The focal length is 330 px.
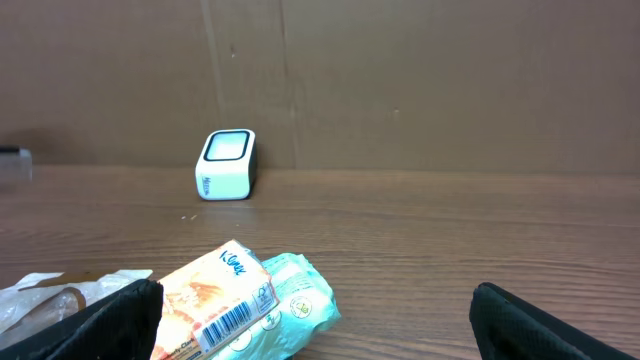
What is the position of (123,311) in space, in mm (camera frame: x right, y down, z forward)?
(-47, 32, 78)

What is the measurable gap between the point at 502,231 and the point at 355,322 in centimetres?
25.1

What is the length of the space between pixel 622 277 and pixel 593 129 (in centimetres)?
29.5

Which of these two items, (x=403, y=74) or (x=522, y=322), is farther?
(x=403, y=74)

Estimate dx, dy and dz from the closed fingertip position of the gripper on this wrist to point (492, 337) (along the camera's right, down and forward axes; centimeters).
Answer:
(4.6, 0.7, -1.1)

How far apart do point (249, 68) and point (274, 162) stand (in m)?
0.187

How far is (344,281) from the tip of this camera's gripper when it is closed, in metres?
0.280

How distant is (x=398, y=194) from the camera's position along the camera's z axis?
538 mm

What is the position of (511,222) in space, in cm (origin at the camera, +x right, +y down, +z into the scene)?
(27.0, 6.1, 44.8)

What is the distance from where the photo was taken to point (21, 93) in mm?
716

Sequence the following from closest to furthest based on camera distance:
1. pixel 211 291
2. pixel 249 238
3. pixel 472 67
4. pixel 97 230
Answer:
pixel 211 291, pixel 249 238, pixel 97 230, pixel 472 67

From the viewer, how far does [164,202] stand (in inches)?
21.95

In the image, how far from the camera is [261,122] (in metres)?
0.634

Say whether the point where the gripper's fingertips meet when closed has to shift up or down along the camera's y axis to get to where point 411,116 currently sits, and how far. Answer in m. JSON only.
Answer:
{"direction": "up", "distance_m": 0.146}

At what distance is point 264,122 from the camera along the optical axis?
0.634m

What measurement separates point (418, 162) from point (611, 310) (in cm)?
35.2

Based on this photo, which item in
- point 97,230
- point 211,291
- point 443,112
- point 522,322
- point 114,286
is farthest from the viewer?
point 443,112

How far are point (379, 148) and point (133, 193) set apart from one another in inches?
18.36

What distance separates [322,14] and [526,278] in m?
0.475

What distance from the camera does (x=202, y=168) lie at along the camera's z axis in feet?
1.737

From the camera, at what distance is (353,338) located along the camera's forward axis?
0.294 meters

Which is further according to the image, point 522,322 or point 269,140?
point 269,140

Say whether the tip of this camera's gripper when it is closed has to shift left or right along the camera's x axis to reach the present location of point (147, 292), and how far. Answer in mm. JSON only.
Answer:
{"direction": "left", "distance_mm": 47}

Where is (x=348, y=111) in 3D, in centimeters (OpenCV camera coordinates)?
(5.8, -12.3, 59.4)

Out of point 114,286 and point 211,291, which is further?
point 114,286

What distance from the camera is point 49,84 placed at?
2.271ft

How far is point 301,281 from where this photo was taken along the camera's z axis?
207 millimetres
